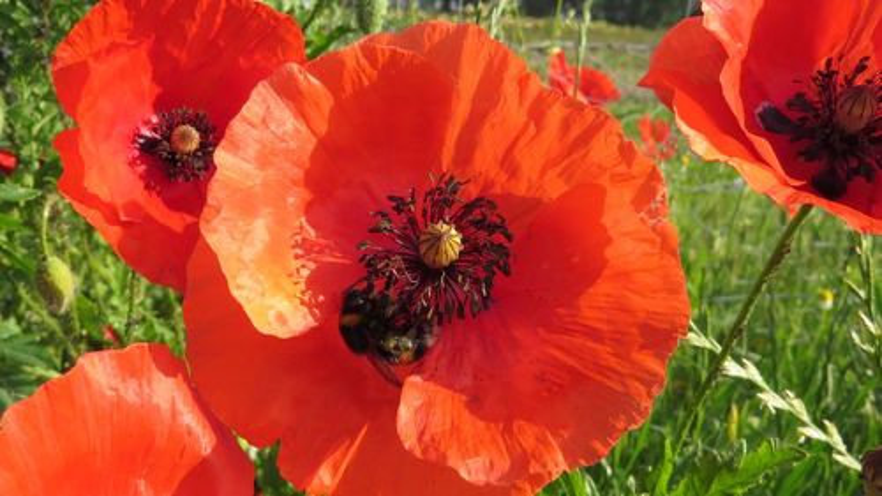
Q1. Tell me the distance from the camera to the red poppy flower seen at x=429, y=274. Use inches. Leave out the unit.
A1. 10.6

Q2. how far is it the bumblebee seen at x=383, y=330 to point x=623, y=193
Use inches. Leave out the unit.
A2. 1.8

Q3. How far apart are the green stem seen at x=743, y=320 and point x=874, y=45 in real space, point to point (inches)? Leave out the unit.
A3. 2.5

